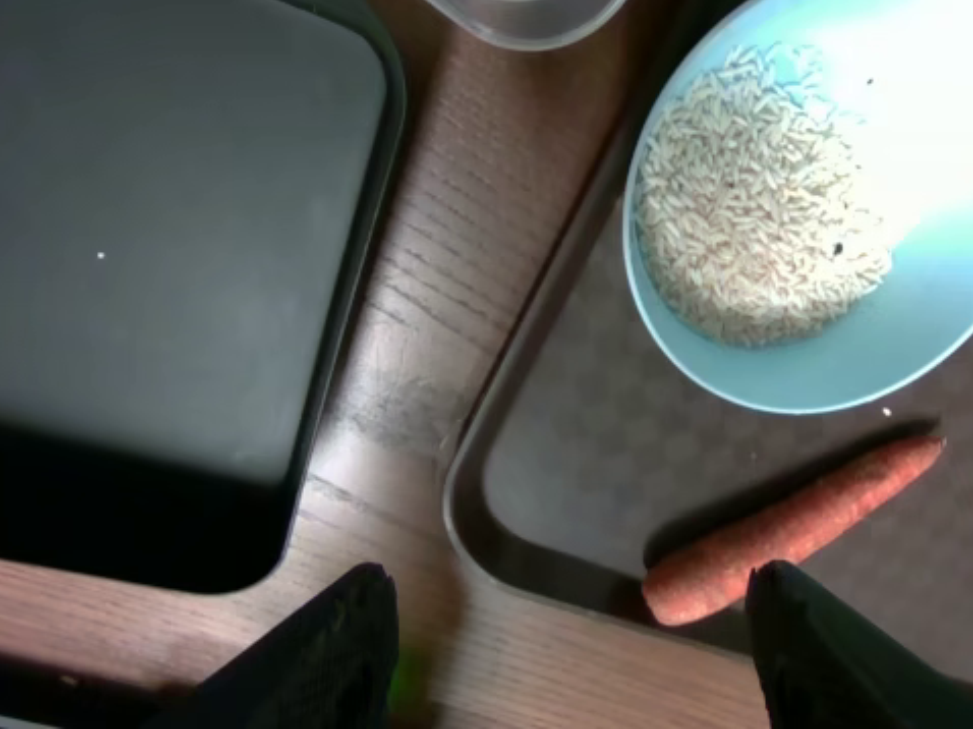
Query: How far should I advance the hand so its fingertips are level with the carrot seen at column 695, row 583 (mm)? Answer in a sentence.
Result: In the pointing direction, the distance still to close between the jaws and the carrot seen at column 695, row 583 is 120 mm.
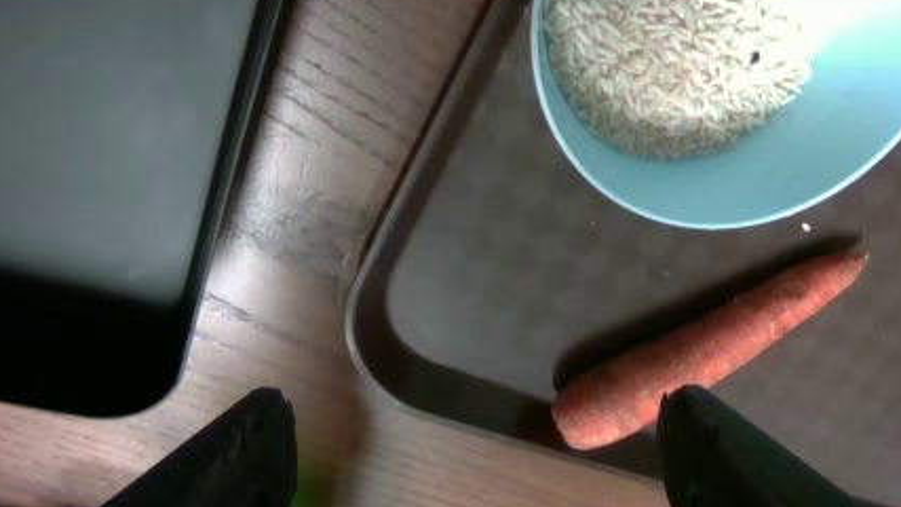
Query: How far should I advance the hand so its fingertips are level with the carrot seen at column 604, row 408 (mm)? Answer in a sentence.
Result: In the pointing direction, the distance still to close between the jaws and the carrot seen at column 604, row 408 is 120 mm.
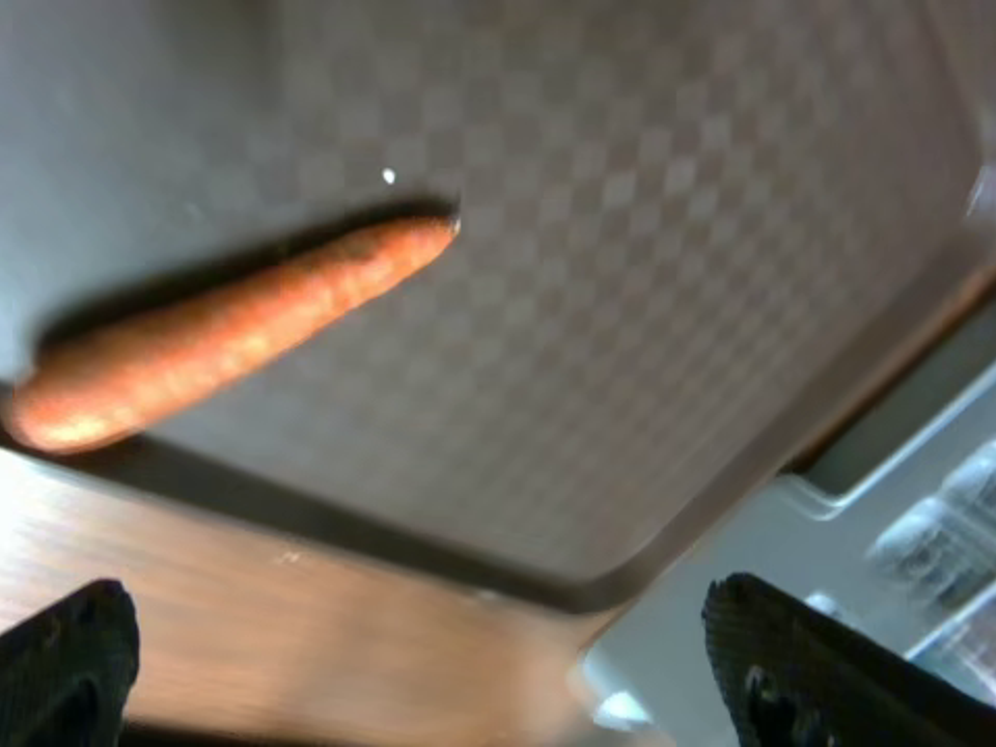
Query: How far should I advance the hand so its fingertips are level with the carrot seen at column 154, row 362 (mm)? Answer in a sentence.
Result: In the pointing direction, the distance still to close between the jaws and the carrot seen at column 154, row 362 is 89 mm.
